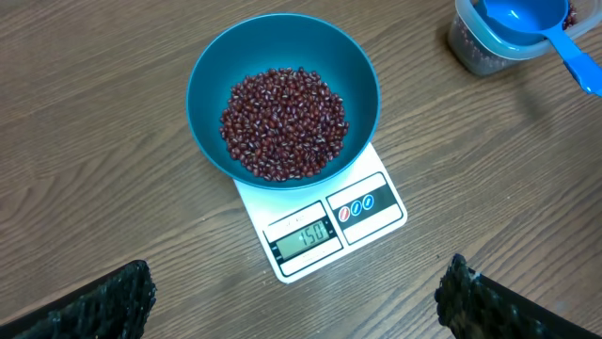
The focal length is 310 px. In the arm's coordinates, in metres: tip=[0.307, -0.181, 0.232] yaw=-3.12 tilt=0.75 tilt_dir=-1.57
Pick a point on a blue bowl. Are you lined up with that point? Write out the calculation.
Blue bowl: pixel (278, 40)
Spot straight below the gripper: (295, 267)
Offset right in the picture ≈ -0.021 m
Offset up in the picture ≈ 0.220 m
Picture right, in the arm's axes = (cos(yaw), sin(yaw)) = (cos(-3.12), sin(-3.12)) = (-1.000, -0.022)
Picture up, in the arm's axes = (-sin(yaw), cos(yaw)) = (0.022, -1.000)
Move = offset right × picture right + offset up × picture up = -0.021 × (-1.000, -0.022) + 0.220 × (0.022, -1.000) = (0.026, -0.220) m
New position = tip + move = (0.307, -0.181) + (0.026, -0.220) = (0.333, -0.401) m
Distance to move = √(0.026² + (-0.220)²) = 0.222 m
Lined up (within 0.02 m)? 0.222 ≥ 0.02, so no
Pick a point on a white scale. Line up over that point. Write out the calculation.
White scale: pixel (316, 221)
Spot straight below the gripper: (295, 267)
Offset right in the picture ≈ 0.021 m
Offset up in the picture ≈ 0.047 m
Picture right, in the arm's axes = (cos(yaw), sin(yaw)) = (cos(-3.12), sin(-3.12)) = (-1.000, -0.022)
Picture up, in the arm's axes = (-sin(yaw), cos(yaw)) = (0.022, -1.000)
Move = offset right × picture right + offset up × picture up = 0.021 × (-1.000, -0.022) + 0.047 × (0.022, -1.000) = (-0.020, -0.047) m
New position = tip + move = (0.307, -0.181) + (-0.020, -0.047) = (0.287, -0.228) m
Distance to move = √((-0.020)² + (-0.047)²) = 0.051 m
Lined up to begin with (within 0.02 m)? 0.051 ≥ 0.02, so no
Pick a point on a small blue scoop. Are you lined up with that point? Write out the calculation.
Small blue scoop: pixel (533, 18)
Spot straight below the gripper: (295, 267)
Offset right in the picture ≈ 0.281 m
Offset up in the picture ≈ 0.288 m
Picture right, in the arm's axes = (cos(yaw), sin(yaw)) = (cos(-3.12), sin(-3.12)) = (-1.000, -0.022)
Picture up, in the arm's axes = (-sin(yaw), cos(yaw)) = (0.022, -1.000)
Move = offset right × picture right + offset up × picture up = 0.281 × (-1.000, -0.022) + 0.288 × (0.022, -1.000) = (-0.275, -0.294) m
New position = tip + move = (0.307, -0.181) + (-0.275, -0.294) = (0.032, -0.475) m
Distance to move = √((-0.275)² + (-0.294)²) = 0.403 m
Lined up (within 0.02 m)? 0.403 ≥ 0.02, so no
